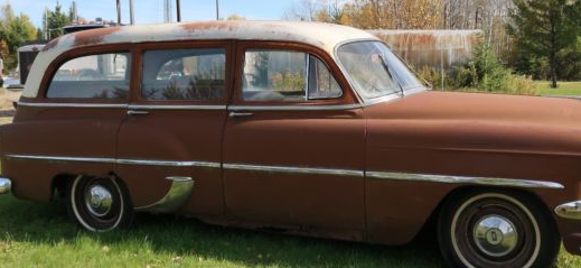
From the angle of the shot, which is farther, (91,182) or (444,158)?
(91,182)

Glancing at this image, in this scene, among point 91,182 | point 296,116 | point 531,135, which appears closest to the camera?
point 531,135

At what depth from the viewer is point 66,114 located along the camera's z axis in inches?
215

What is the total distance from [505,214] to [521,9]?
38.3m

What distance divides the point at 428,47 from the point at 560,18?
74.8 feet

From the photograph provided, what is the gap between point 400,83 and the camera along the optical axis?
4896 millimetres

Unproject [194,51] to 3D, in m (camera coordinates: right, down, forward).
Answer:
(-0.79, -0.68, 5.04)

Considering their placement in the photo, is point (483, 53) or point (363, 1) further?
point (363, 1)

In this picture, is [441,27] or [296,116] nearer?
[296,116]

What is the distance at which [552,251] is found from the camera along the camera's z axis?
3831 millimetres

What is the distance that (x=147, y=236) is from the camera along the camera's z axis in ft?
16.8

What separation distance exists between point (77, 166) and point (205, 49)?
1.55 m

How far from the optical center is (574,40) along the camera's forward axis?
118ft

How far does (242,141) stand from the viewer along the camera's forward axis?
466 cm

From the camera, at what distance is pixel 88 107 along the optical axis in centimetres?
539

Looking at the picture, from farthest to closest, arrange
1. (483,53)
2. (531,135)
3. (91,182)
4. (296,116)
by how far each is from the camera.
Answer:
(483,53) > (91,182) > (296,116) > (531,135)

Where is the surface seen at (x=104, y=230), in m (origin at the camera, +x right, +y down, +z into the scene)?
(-1.65, 0.86, 5.42)

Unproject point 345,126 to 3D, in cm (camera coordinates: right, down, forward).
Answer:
(39, -6, 431)

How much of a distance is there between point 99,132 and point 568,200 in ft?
12.2

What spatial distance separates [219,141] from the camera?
474 cm

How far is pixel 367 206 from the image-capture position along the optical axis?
4283 millimetres

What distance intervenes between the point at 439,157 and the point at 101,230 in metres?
3.13

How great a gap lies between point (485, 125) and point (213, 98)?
2140 mm
